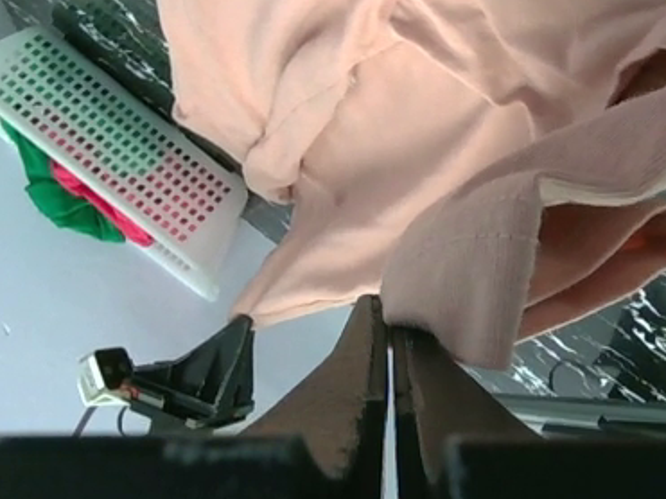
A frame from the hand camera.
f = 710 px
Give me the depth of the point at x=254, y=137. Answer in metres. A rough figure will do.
0.58 metres
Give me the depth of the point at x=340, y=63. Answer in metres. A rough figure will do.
0.36 metres
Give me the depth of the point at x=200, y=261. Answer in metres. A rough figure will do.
0.70 metres
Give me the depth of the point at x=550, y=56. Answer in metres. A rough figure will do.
0.26 metres
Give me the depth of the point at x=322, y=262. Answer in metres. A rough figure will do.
0.54 metres
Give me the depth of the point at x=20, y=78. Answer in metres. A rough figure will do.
0.70 metres
